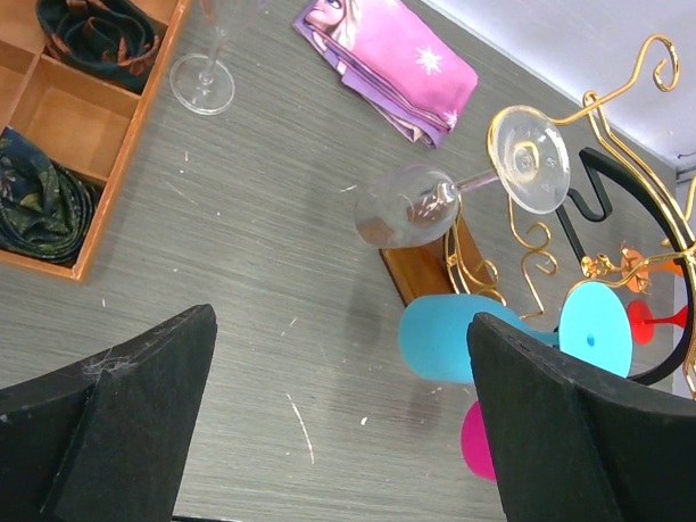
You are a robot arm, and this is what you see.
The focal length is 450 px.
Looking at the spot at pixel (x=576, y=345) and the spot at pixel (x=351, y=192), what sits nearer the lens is the spot at pixel (x=576, y=345).
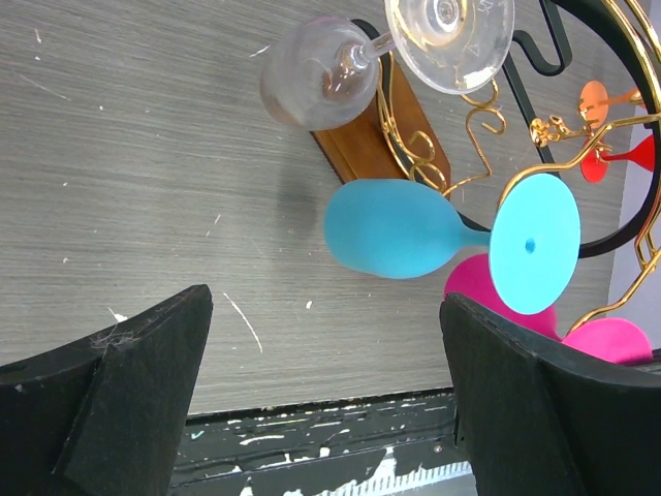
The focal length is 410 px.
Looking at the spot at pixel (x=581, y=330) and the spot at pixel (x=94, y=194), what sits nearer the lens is the spot at pixel (x=581, y=330).
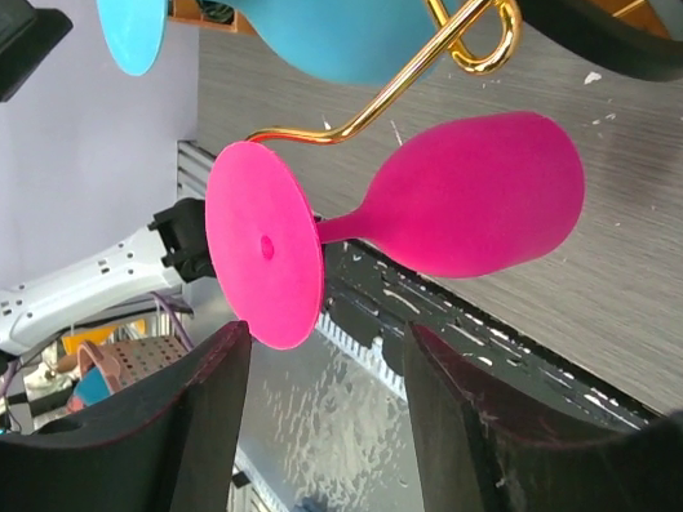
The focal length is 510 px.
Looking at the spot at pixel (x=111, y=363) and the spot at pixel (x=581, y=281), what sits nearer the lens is the spot at pixel (x=581, y=281).
